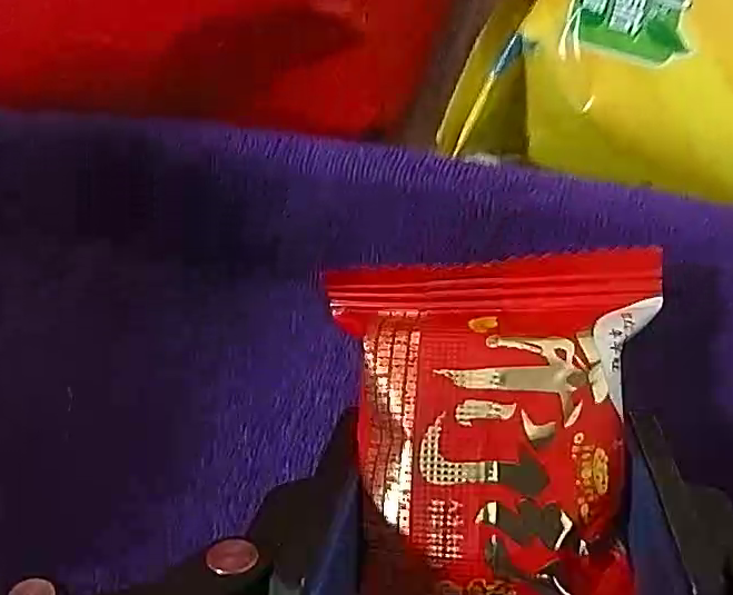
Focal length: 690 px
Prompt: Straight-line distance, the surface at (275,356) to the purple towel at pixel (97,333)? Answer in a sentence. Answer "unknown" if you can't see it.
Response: I'd say 2.0 inches.

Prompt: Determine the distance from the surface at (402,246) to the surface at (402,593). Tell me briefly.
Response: roughly 2.8 inches

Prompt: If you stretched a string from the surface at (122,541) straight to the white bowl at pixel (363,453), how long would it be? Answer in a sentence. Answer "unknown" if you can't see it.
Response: unknown

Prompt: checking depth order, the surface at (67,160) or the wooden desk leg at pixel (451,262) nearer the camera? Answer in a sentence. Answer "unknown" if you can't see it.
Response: unknown

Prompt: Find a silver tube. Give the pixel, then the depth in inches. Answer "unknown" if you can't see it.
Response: unknown

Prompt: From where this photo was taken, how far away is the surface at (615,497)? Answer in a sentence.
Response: It's roughly 3.6 inches from the lens.

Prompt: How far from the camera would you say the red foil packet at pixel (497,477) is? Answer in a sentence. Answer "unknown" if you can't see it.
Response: Its depth is about 3.7 inches.

